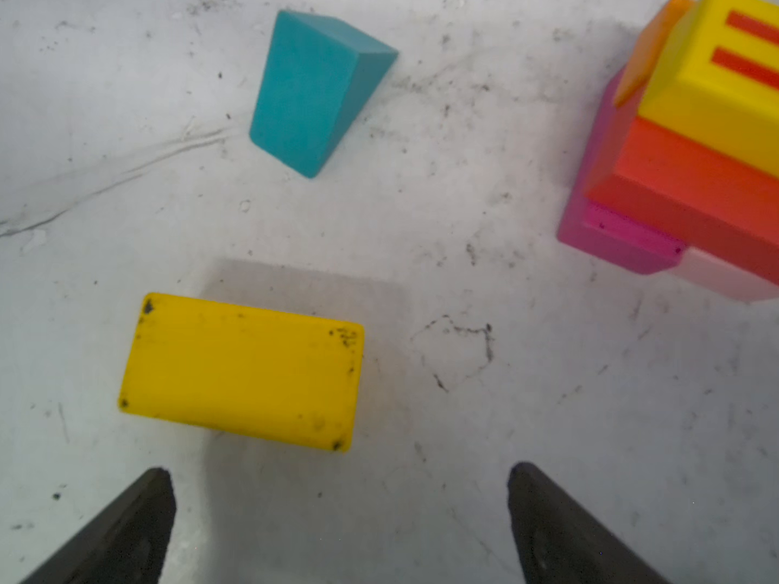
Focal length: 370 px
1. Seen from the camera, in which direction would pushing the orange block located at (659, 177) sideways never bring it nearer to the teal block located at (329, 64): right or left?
right
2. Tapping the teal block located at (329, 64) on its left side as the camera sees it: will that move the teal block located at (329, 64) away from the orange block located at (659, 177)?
no
